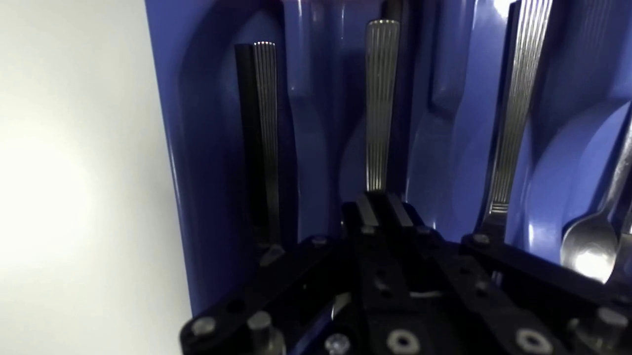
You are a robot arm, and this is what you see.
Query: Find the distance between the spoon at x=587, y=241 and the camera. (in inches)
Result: 7.9
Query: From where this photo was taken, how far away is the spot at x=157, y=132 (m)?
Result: 0.244
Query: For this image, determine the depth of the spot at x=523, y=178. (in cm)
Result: 20.1
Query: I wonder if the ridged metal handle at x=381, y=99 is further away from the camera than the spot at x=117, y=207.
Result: no
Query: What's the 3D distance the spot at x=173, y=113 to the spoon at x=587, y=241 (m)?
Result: 0.234
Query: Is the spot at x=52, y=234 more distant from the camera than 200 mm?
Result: yes
